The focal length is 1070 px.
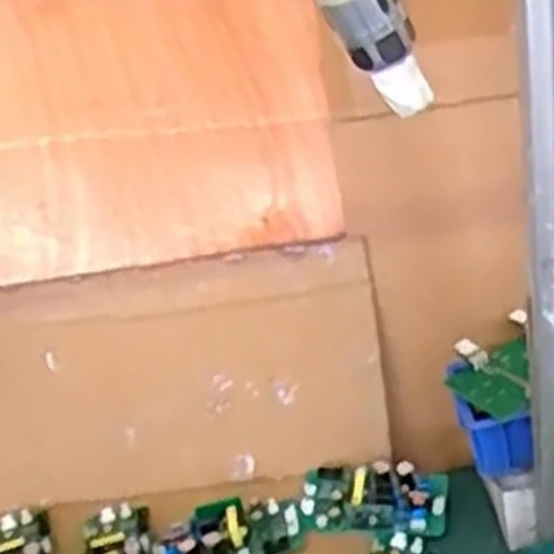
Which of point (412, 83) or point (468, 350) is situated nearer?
point (412, 83)

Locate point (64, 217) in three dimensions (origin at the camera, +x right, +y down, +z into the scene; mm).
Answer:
(-183, -53, 955)

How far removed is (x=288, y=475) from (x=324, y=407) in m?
0.063

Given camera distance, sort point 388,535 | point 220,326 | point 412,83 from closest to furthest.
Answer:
point 412,83 < point 388,535 < point 220,326

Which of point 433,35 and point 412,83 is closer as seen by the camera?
point 412,83

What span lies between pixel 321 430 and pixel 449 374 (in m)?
0.124

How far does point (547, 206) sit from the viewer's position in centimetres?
64.6

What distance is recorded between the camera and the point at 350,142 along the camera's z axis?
0.908 m

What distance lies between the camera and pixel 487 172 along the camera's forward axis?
34.42 inches

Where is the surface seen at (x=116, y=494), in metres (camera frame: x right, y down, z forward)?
(-0.131, 0.179, 0.921)

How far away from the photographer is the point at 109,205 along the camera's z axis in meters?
0.954

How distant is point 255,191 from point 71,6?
22.6 centimetres

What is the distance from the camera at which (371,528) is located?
85.1cm

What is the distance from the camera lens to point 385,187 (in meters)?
0.901

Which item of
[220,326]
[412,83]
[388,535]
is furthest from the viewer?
[220,326]

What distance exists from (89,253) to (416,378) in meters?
0.305

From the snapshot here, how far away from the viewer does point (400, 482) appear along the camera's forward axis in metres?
0.857

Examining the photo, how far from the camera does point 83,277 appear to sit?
96.0cm

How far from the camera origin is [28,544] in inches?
34.43

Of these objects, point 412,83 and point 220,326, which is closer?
point 412,83

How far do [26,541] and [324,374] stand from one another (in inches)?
10.57

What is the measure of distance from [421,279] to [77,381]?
306mm

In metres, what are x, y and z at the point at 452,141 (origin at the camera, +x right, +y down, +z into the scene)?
(0.146, -0.113, 0.876)
